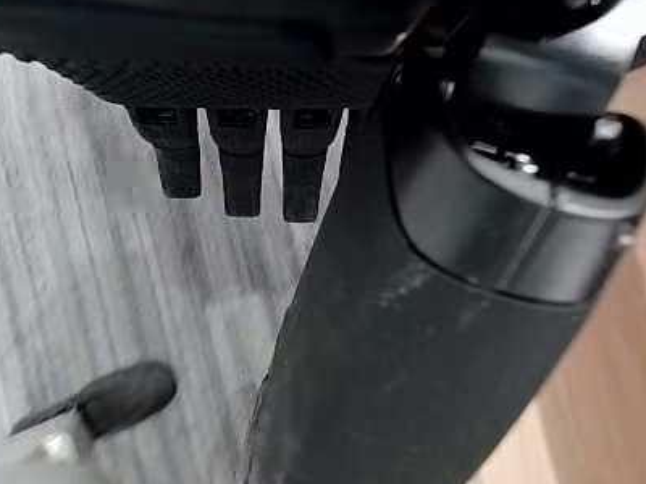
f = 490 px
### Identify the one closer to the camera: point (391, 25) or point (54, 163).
It looks like point (391, 25) is nearer.

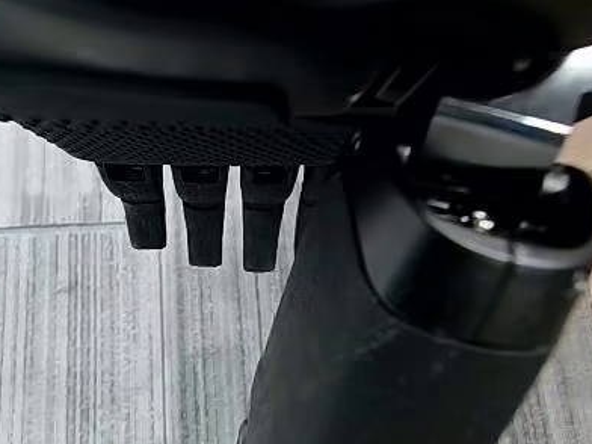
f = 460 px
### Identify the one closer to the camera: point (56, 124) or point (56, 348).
It looks like point (56, 124) is nearer.

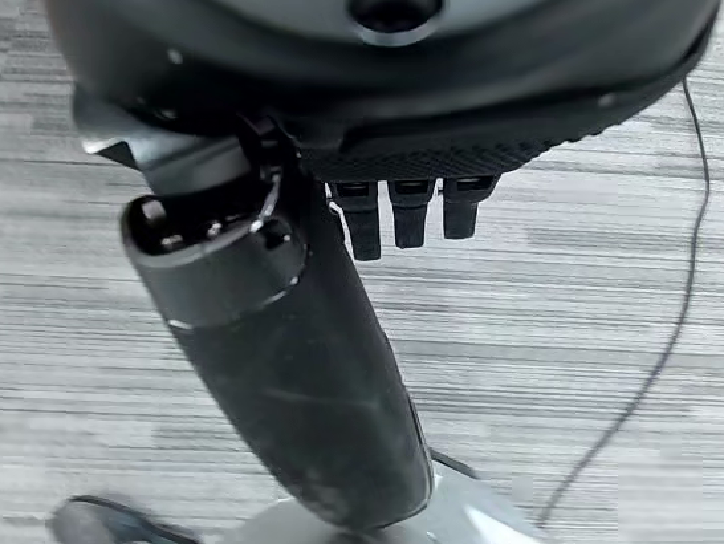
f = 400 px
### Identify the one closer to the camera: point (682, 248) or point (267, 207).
It looks like point (267, 207) is nearer.

